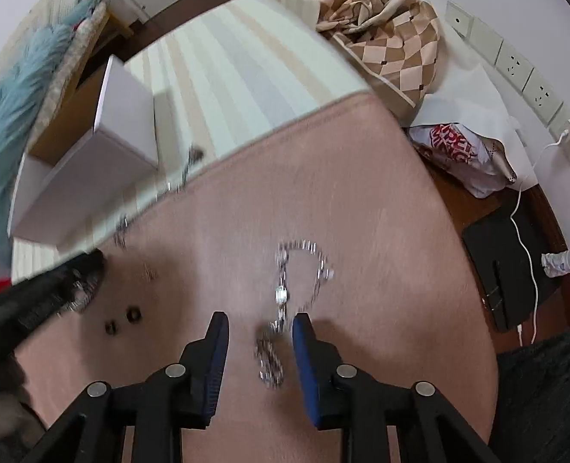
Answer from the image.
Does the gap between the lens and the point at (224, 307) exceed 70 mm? yep
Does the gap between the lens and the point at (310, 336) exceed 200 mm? nope
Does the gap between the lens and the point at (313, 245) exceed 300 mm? nope
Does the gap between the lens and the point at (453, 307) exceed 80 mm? yep
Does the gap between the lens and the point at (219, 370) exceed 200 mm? nope
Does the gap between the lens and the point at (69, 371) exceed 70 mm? yep
